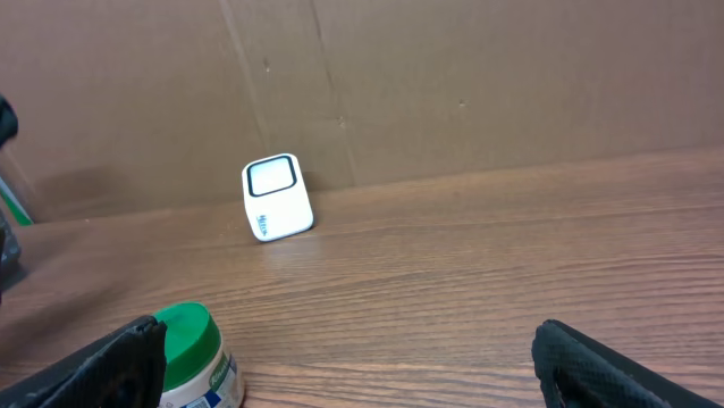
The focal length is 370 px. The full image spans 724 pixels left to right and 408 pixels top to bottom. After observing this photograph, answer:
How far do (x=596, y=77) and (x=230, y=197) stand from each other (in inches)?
25.32

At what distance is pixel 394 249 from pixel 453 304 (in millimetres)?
118

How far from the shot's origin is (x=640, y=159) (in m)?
0.531

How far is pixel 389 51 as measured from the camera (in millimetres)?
542

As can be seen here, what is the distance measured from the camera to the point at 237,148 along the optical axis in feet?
2.195

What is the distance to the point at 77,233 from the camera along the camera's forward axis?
0.729m

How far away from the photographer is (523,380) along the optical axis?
0.881ft

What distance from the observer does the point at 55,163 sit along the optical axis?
77.8cm

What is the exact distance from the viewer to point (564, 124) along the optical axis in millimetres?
544

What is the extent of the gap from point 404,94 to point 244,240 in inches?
13.00

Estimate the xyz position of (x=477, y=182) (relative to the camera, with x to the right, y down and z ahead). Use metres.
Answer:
(0.178, -0.033, 0.571)

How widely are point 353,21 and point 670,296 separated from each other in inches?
19.34

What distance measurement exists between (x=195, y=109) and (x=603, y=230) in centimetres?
64.3

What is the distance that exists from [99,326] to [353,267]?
31.2 centimetres

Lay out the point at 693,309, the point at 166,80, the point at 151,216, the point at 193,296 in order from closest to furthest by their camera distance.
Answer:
1. the point at 693,309
2. the point at 193,296
3. the point at 166,80
4. the point at 151,216

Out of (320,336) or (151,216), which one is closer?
(320,336)

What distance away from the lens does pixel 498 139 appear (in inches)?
22.54

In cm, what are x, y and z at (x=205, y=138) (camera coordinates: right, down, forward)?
(-28.7, -12.1, 67.2)

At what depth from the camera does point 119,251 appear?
0.609 metres

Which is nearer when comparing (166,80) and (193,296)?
(193,296)

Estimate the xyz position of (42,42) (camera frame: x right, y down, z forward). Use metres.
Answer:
(-0.575, -0.290, 0.649)

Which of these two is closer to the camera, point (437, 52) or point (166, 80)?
point (437, 52)

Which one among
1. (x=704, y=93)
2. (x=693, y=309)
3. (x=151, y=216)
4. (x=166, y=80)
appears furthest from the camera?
(x=151, y=216)
